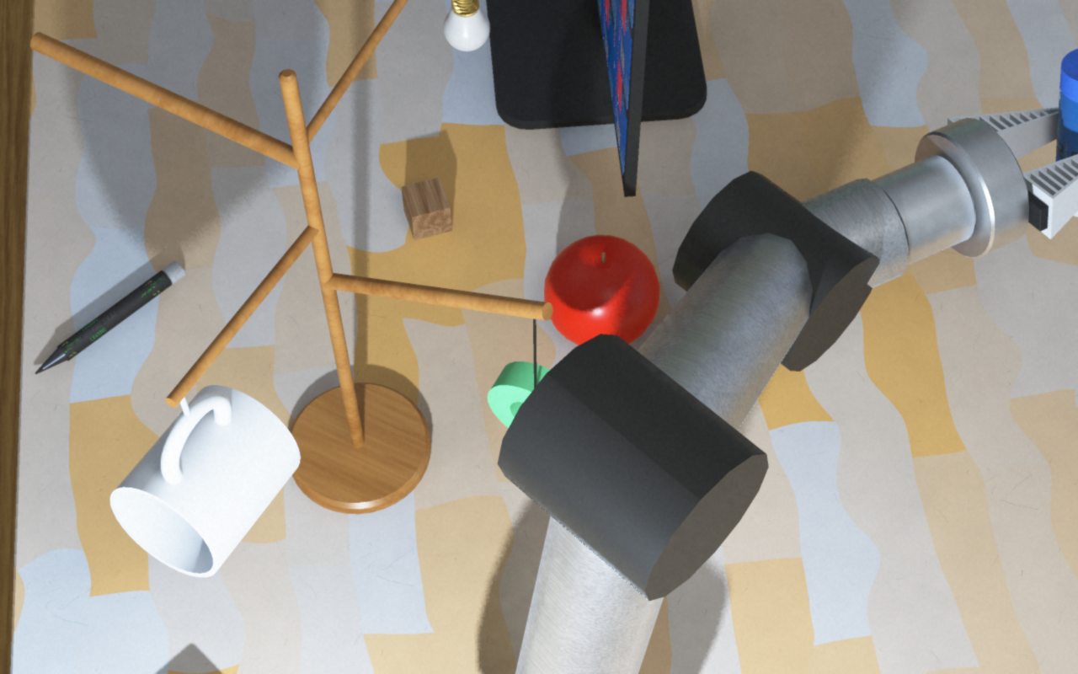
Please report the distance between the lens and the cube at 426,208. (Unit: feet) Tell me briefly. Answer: Close to 4.3 ft.
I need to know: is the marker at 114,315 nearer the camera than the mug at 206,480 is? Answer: No
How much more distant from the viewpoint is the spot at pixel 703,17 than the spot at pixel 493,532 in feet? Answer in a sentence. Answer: It's 0.8 ft deeper.
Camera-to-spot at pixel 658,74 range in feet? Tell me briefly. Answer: Approximately 4.6 ft.
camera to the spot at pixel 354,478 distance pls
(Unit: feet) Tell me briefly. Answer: Somewhere near 3.9 ft.
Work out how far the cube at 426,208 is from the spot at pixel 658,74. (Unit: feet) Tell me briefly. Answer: Straight line: 0.8 ft.
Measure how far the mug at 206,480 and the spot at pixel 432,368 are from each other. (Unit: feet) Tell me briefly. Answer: Close to 1.1 ft.
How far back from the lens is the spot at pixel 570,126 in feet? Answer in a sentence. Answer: I'd say 4.5 ft.
